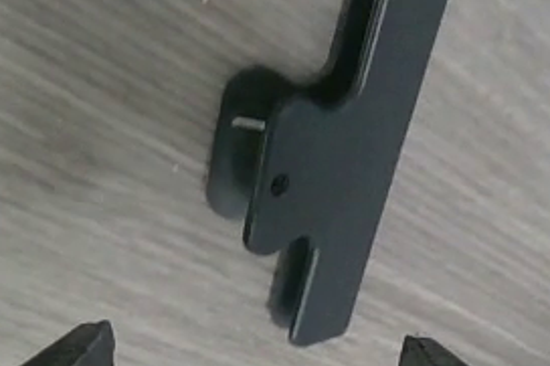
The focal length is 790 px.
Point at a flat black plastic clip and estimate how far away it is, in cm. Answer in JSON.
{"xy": [330, 130], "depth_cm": 16.7}
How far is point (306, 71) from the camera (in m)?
0.176
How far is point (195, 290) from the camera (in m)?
0.199
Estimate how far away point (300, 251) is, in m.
0.190
